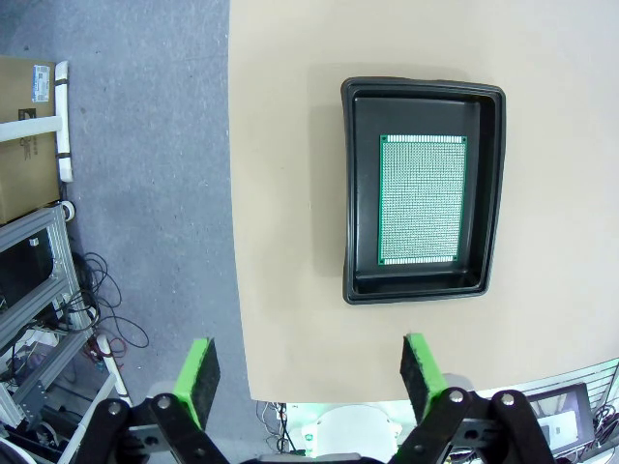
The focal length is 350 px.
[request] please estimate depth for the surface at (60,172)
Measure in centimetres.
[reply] approx. 112.7 centimetres
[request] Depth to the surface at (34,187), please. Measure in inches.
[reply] approx. 39.9 inches
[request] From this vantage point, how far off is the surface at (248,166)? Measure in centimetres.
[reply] approx. 29.2 centimetres
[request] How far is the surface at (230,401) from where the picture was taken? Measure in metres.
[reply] approx. 1.552 metres
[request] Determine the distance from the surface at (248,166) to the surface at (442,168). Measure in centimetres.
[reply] approx. 17.0 centimetres
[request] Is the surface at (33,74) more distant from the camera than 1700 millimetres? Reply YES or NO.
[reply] NO
